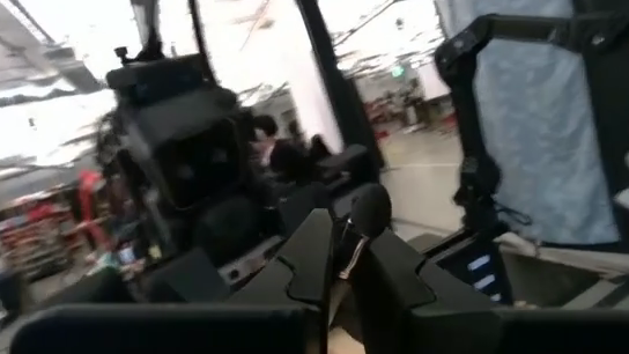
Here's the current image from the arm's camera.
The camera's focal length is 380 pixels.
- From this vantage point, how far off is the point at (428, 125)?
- 5142 millimeters
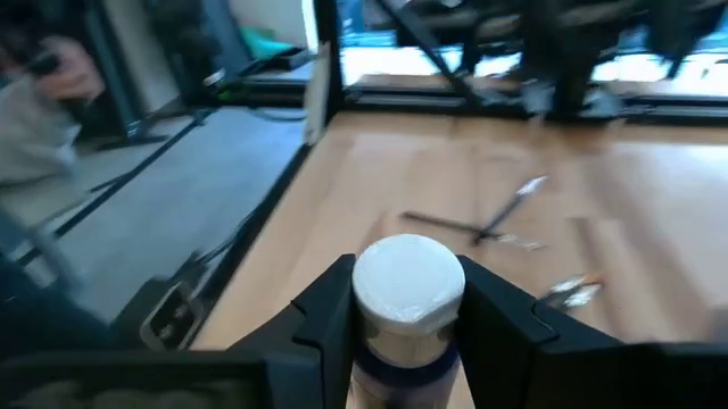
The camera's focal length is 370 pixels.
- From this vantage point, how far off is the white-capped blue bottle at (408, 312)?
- 80 millimeters
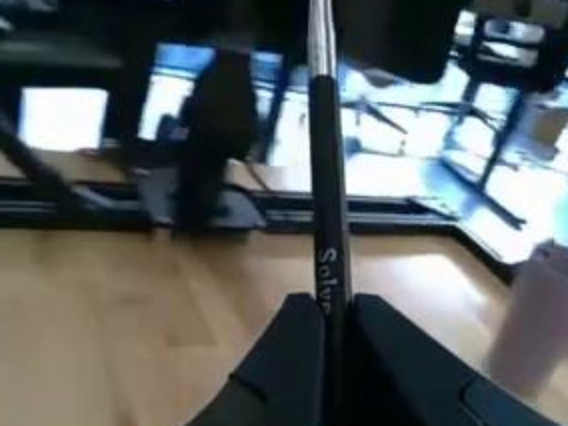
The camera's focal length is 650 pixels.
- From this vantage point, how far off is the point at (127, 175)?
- 766 millimeters
